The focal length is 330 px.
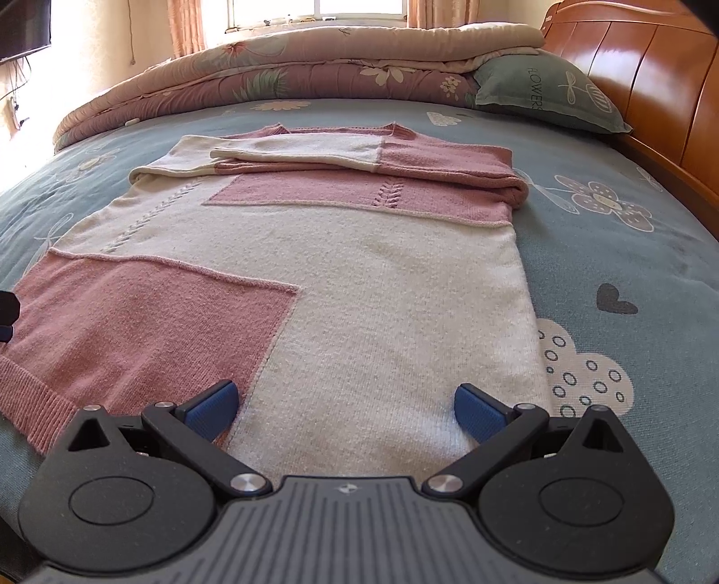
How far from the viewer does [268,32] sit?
5.861 feet

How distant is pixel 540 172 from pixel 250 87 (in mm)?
816

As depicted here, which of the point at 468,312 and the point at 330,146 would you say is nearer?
the point at 468,312

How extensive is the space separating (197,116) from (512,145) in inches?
30.18

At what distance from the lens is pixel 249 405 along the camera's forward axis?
0.142m

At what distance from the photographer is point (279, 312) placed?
0.186m

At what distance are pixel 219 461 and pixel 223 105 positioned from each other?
3.487 feet

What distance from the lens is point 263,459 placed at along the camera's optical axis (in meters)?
0.124

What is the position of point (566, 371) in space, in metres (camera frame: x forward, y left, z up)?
(0.157, -0.122, -0.035)

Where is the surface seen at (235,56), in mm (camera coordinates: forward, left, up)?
(735, 331, 738)

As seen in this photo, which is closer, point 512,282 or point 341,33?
point 512,282

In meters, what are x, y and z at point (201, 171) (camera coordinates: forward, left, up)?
(0.355, 0.178, 0.167)

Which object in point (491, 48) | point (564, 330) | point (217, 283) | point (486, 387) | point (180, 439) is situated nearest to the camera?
point (180, 439)

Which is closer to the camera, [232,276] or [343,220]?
[232,276]

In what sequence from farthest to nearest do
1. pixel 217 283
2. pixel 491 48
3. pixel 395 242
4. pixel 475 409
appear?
1. pixel 491 48
2. pixel 395 242
3. pixel 217 283
4. pixel 475 409

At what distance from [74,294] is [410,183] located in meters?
0.317

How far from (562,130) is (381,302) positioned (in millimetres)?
821

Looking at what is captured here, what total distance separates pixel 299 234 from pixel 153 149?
473 millimetres

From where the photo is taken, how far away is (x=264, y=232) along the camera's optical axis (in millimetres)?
246

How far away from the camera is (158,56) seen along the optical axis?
1780 millimetres

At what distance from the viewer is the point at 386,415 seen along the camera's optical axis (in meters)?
0.139

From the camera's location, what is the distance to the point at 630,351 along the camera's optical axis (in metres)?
0.159

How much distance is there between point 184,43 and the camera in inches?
67.04
